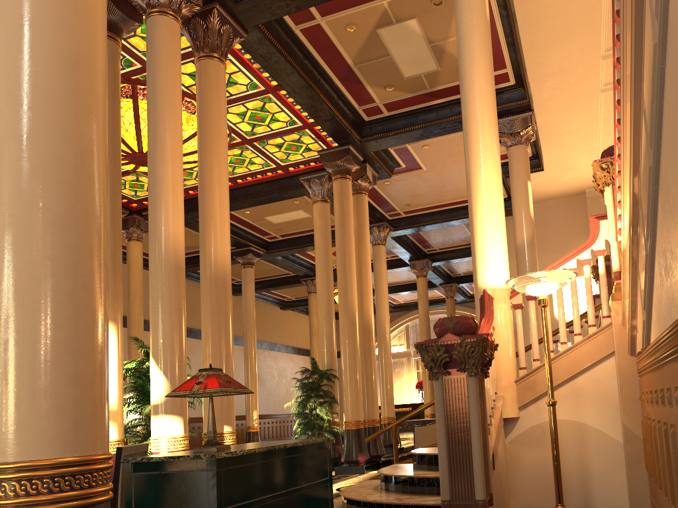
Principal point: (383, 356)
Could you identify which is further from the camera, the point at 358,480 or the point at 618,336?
the point at 358,480

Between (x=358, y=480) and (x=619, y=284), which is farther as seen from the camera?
(x=358, y=480)

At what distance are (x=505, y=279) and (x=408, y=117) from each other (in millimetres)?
5766

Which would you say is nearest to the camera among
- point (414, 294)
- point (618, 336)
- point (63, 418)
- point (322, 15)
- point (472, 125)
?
point (63, 418)

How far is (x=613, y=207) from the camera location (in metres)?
5.17

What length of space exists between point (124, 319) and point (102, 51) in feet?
52.9

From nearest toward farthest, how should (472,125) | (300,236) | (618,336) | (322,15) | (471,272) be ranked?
(618,336)
(472,125)
(322,15)
(300,236)
(471,272)

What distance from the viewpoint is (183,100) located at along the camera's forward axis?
29.3 ft

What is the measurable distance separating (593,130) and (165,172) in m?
8.83

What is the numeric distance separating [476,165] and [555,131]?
6755 mm

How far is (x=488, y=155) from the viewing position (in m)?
5.59

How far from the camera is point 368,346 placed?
36.2 ft

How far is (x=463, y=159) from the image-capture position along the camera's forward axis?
12.1 metres

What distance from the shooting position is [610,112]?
10742mm

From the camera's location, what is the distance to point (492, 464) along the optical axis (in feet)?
15.2

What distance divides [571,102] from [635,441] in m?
7.63

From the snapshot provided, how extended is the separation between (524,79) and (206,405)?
6.70m

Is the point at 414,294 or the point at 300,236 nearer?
the point at 300,236

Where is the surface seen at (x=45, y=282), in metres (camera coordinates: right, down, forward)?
(-0.99, -0.22, 1.68)

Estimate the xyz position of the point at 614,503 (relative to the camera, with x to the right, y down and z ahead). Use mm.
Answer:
(2060, 1305, 5099)

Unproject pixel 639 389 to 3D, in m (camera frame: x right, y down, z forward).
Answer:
(2.19, 0.29, 4.93)

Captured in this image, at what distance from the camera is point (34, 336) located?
5.41 ft

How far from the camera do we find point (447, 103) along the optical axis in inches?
384
